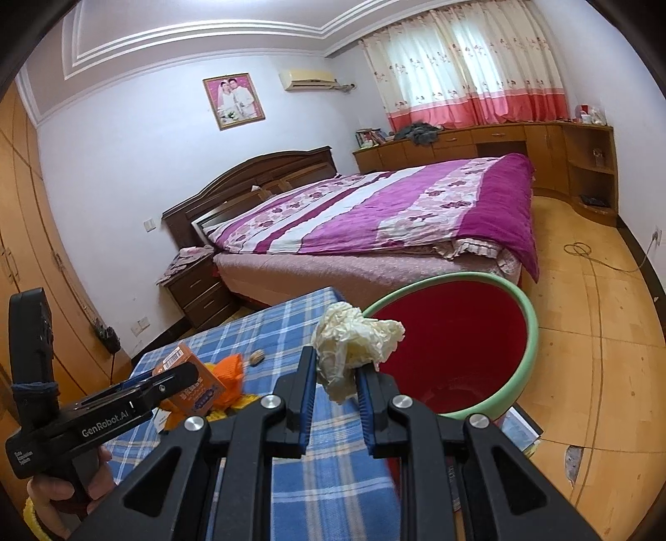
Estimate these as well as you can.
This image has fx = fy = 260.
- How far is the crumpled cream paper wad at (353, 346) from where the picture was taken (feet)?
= 0.3
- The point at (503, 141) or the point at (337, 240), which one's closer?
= point at (337, 240)
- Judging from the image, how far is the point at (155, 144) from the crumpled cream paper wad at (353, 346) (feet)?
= 8.1
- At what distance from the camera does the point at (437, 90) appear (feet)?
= 7.3
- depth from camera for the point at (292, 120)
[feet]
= 8.1
